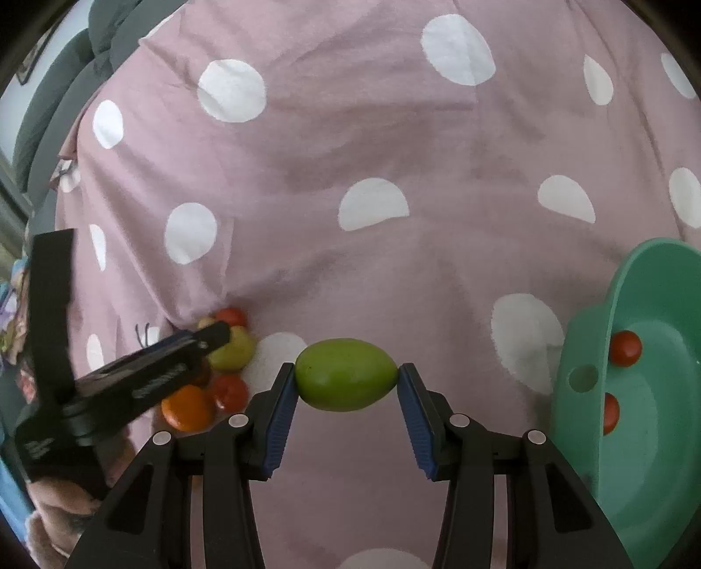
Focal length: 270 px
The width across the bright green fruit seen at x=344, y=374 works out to 41 millimetres.
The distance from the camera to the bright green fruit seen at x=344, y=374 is 98 millimetres.
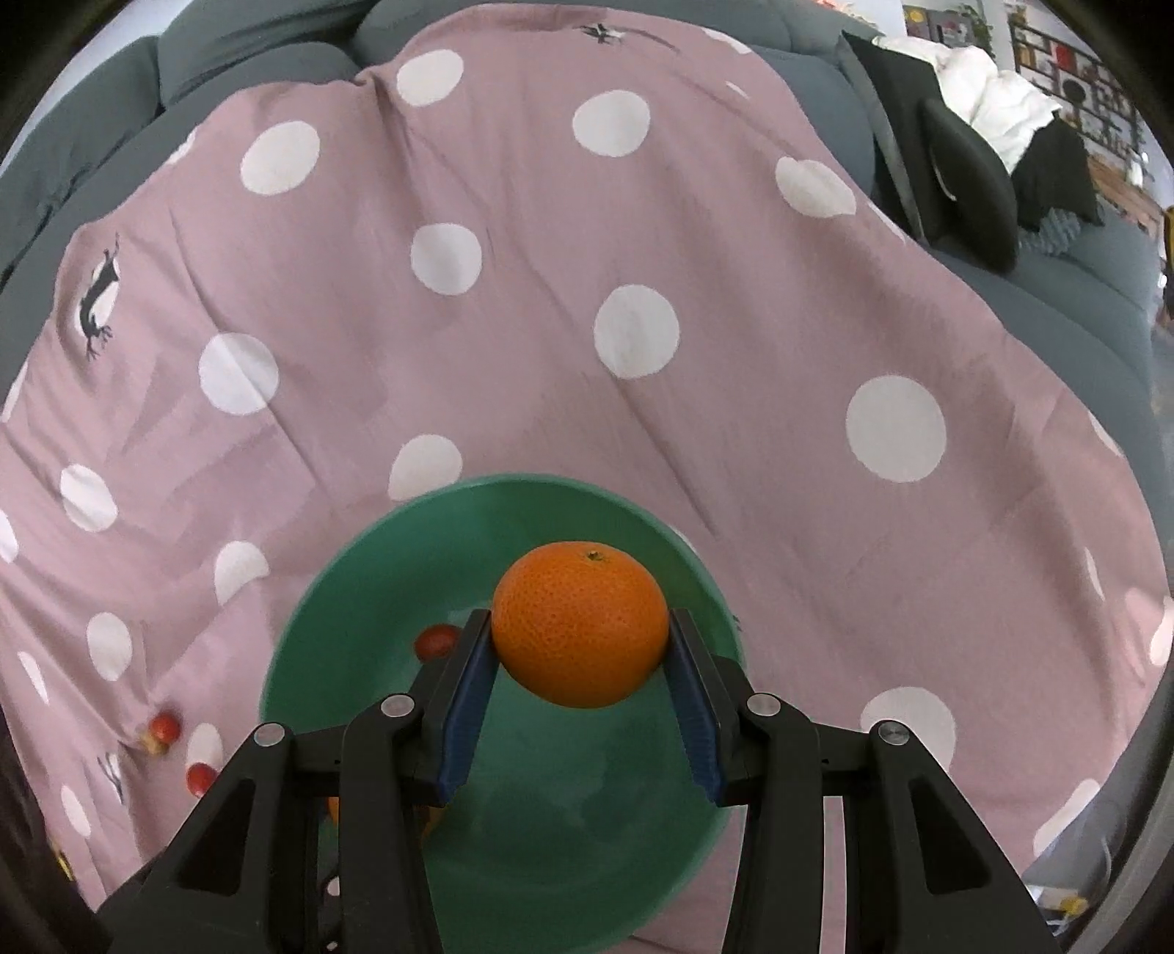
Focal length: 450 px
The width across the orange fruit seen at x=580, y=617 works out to 42 millimetres.
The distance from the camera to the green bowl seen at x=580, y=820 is 167 millimetres.
